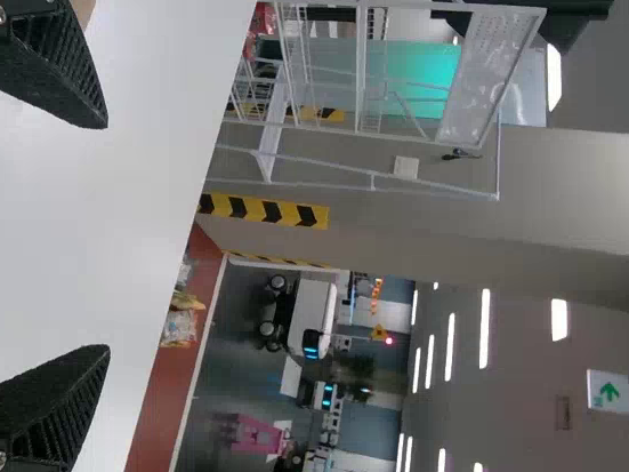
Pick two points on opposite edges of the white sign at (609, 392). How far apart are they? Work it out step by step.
Physical size: about 21.7 cm
Opposite edges: (609, 373), (609, 410)
Size in pixels = 410 - 373 = 37 px
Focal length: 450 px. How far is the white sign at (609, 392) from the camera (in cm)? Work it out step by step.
Distance from the camera = focal length * physical size / size in pixels = 450 * 21.7 / 37 = 263.9 cm
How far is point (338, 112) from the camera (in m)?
2.569
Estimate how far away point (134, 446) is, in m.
2.318
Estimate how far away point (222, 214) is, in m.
2.483
